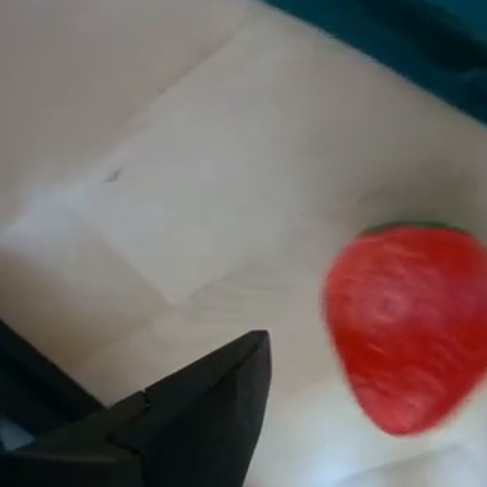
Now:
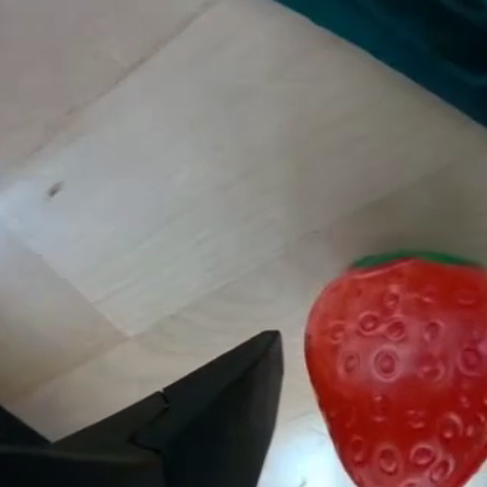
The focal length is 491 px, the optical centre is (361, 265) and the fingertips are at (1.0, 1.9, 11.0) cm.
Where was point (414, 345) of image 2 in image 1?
[411, 296]
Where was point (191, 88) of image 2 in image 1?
[228, 92]
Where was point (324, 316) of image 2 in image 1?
[338, 273]
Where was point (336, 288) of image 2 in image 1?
[348, 250]
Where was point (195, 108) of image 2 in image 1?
[231, 108]
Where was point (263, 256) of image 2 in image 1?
[285, 230]
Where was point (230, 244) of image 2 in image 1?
[257, 220]
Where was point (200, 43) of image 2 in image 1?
[237, 55]
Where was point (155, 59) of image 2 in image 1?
[200, 69]
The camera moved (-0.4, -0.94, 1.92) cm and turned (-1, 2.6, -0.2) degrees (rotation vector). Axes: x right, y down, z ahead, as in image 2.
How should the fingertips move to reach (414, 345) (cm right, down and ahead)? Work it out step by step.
Match in image 1: (411, 296)
Lens distortion: small
Without the rotation = (411, 296) rotated by (1, -2.6, 0.2) degrees = (388, 287)
Shift in y = 287 − 345 = -58 px
Pixels from centre = 287 − 265 = 22 px
Depth = (focal length × move down − pixels from centre × move ahead) / shift = (491 × (-0.94) − 22 × 1.92) / (-58) = (-461.54 − 42.24) / (-58) = -503.78 / (-58) = 8.7 cm
Right of the camera = (x − centre x) × depth / focal length = (414 − 361) × 8.7 / 491 = 0.9 cm
Down from the camera = (y − centre y) × depth / focal length = (345 − 265) × 8.7 / 491 = 1.4 cm
Offset = (right, down, depth) − fingertips = (0.9, 1.4, 8.7) − (1.0, 1.9, 11.0) = (-0.1, -0.5, -2.3) cm
Is that point where the fingertips would close? maybe
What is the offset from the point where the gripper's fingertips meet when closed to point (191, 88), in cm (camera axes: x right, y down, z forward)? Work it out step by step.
Match in image 1: (228, 92)
Lens distortion: small
Without the rotation = (228, 92) rotated by (1, -2.6, 0.2) degrees = (203, 79)
Shift in x = 203 − 191 = 12 px
Pixels from centre = 203 − 361 = -158 px
Depth = (focal length × move right − pixels from centre × move ahead) / shift = (491 × (-0.4) − (-158) × 1.92) / 12 = (-196.4 − (-303.36)) / 12 = 106.96 / 12 = 8.9 cm
Right of the camera = (x − centre x) × depth / focal length = (191 − 361) × 8.9 / 491 = -3.1 cm
Down from the camera = (y − centre y) × depth / focal length = (88 − 265) × 8.9 / 491 = -3.2 cm
Offset = (right, down, depth) − fingertips = (-3.1, -3.2, 8.9) − (1.0, 1.9, 11.0) = (-4.1, -5.1, -2.1) cm
Is that point where the fingertips would close? no
